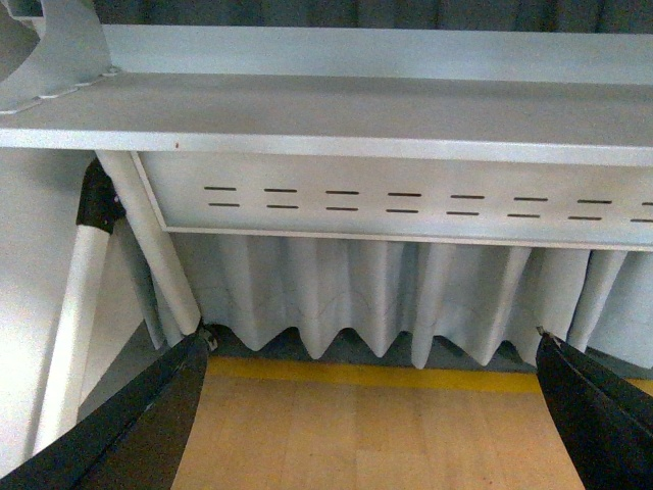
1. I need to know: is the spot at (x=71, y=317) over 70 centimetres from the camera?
No
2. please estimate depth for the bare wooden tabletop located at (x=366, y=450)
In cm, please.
Somewhere near 67 centimetres.
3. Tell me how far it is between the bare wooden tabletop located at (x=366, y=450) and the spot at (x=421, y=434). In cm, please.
About 10 centimetres.
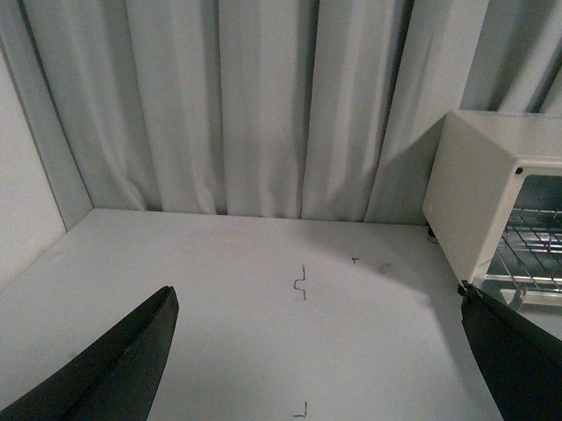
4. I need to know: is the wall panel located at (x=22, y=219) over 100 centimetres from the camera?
No
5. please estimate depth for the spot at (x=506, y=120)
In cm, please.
Somewhere near 47 centimetres.
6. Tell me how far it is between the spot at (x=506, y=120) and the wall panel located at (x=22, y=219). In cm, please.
About 69 centimetres.
